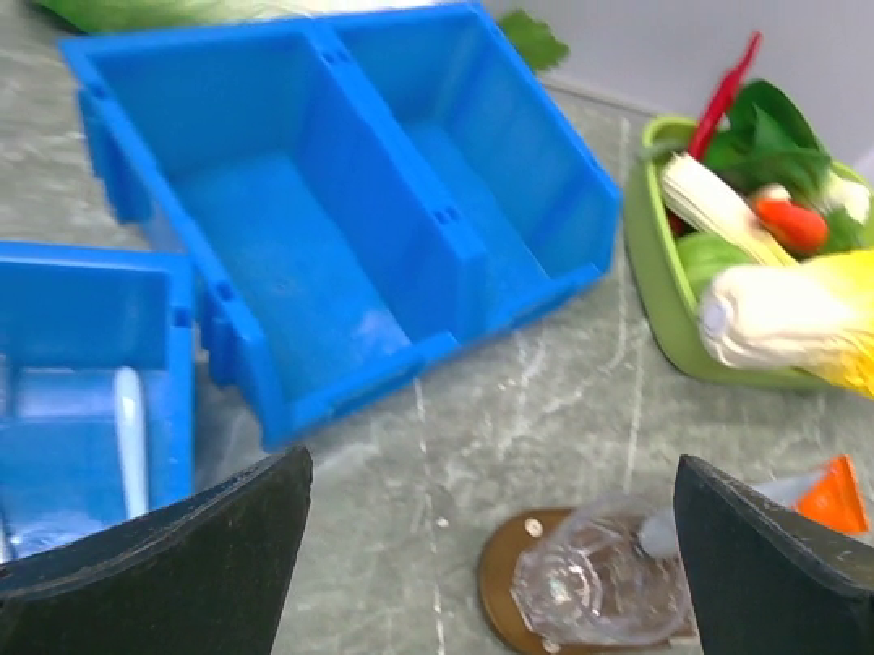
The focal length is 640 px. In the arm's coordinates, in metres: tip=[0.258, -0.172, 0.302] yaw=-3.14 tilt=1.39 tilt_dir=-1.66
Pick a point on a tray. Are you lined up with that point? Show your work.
Tray: at (377, 190)
Spot straight below the gripper: (294, 621)
Offset right in the image ≈ -0.006 m (as if seen from straight overhead; perspective puts the point's pixel right of the landing spot)
Offset up in the image ≈ 0.270 m
Image right, in the arm's axes = (cos(yaw), sin(yaw)) = (cos(-3.14), sin(-3.14)) = (-1.000, -0.002)
Image up, in the arm's axes = (-sin(yaw), cos(yaw)) = (0.002, -1.000)
Move = offset right × image right + offset up × image up = -0.006 × (-1.000, -0.002) + 0.270 × (0.002, -1.000) = (0.007, -0.270) m
Target = tip + move = (0.258, -0.172) + (0.007, -0.270) = (0.265, -0.442) m
Distance to move = √(0.007² + (-0.270)²) = 0.270 m
Lined up (within 0.02 m)? 0.270 ≥ 0.02, so no
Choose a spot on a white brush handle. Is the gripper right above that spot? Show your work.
White brush handle: at (132, 433)
Spot straight below the gripper: (294, 621)
Offset right in the image ≈ -0.111 m
Offset up in the image ≈ 0.094 m
Image right, in the arm's axes = (cos(yaw), sin(yaw)) = (cos(-3.14), sin(-3.14)) = (-1.000, -0.002)
Image up, in the arm's axes = (-sin(yaw), cos(yaw)) = (0.002, -1.000)
Move = offset right × image right + offset up × image up = -0.111 × (-1.000, -0.002) + 0.094 × (0.002, -1.000) = (0.111, -0.094) m
Target = tip + move = (0.258, -0.172) + (0.111, -0.094) = (0.369, -0.266) m
Distance to move = √(0.111² + (-0.094)²) = 0.145 m
Lined up (within 0.02 m)? 0.145 ≥ 0.02, so no
